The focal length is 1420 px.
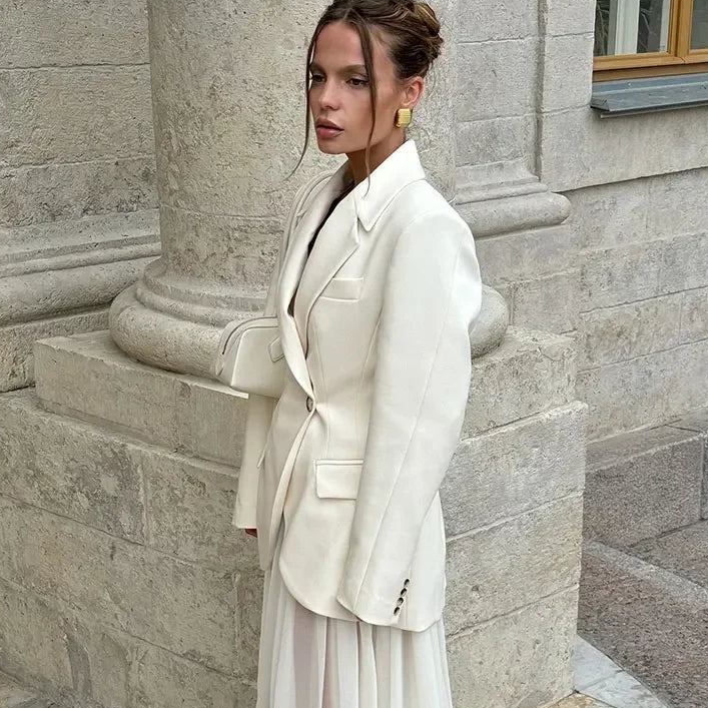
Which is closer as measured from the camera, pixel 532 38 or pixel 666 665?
pixel 666 665

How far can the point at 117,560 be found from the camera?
4.00m

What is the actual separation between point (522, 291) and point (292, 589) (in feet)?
10.3

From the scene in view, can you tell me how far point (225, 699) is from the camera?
3.75m

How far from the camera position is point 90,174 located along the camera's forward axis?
452 cm

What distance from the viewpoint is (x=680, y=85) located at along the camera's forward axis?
6.48m

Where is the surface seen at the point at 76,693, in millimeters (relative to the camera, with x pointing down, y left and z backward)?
(1029, 840, -4278)

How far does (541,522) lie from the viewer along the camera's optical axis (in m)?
4.00

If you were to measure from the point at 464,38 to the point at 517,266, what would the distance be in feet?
3.02

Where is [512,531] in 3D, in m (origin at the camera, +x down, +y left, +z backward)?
(0.49, -0.44, -3.91)

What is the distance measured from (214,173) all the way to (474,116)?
202 cm

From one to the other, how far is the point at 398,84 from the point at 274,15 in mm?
1038

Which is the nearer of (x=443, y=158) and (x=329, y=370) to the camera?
(x=329, y=370)

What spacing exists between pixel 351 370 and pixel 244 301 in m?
1.16

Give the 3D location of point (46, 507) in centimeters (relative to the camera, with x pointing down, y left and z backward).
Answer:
(46, 92, -421)

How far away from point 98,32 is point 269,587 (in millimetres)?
2217

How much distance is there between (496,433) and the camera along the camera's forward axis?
3791 millimetres

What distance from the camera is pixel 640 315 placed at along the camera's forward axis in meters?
6.54

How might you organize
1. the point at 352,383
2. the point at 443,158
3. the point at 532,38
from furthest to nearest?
the point at 532,38, the point at 443,158, the point at 352,383

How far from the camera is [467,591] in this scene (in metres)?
3.82

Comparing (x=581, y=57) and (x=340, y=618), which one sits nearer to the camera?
(x=340, y=618)

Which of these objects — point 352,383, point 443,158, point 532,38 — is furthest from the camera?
point 532,38

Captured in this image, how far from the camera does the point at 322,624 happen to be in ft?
9.02
